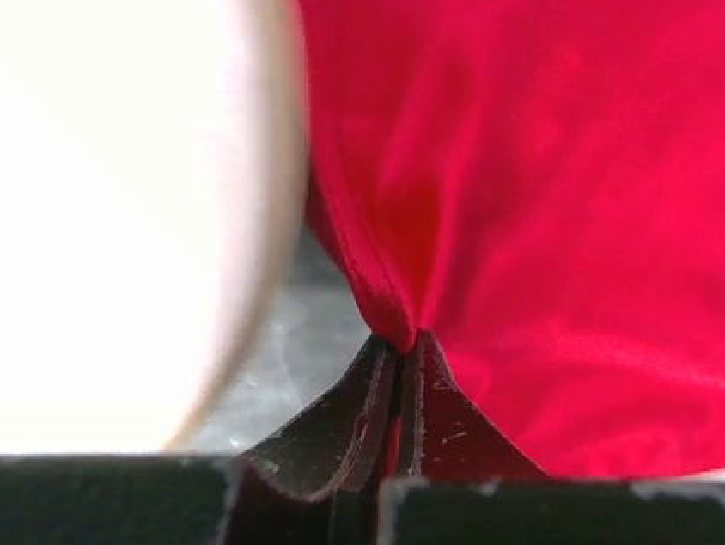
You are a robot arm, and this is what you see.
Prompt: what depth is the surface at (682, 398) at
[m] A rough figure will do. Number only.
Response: 0.22

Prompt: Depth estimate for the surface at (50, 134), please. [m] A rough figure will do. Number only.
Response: 0.09

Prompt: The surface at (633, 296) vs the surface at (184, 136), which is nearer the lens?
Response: surface at (184, 136)

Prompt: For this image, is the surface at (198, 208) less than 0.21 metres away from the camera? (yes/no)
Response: yes

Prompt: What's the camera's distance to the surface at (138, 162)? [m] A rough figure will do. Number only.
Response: 0.10

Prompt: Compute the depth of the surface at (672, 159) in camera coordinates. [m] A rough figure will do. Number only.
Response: 0.16

